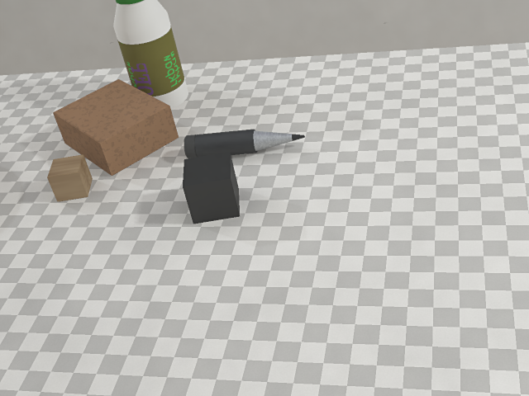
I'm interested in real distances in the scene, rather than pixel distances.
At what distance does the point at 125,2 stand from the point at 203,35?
37.3 centimetres

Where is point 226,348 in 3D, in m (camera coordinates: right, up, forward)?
(-0.021, -0.083, 0.418)

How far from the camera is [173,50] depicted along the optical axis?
0.62 m

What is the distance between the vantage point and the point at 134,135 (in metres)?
0.57

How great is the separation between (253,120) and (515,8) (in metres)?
0.42

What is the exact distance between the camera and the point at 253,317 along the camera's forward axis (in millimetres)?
433

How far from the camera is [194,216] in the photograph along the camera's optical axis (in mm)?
507

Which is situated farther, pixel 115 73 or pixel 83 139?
pixel 115 73

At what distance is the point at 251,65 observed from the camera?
2.235ft

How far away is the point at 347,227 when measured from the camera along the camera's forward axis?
48.2 cm

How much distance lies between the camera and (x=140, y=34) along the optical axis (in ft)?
1.97

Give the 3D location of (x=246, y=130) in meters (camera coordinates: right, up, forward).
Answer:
(-0.013, 0.050, 0.560)

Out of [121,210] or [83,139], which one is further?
[83,139]

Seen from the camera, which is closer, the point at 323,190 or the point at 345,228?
the point at 345,228

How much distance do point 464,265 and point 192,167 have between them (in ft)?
0.62

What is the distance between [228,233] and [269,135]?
96mm

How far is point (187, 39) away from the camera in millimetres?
968
